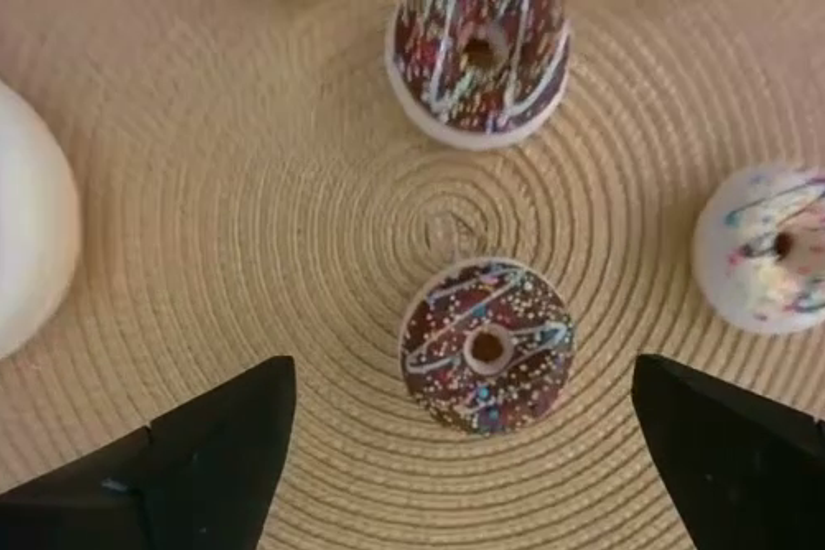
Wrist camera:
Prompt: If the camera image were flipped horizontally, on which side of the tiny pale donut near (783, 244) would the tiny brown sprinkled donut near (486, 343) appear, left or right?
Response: right

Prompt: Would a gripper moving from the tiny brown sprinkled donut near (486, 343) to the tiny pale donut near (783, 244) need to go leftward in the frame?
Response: no

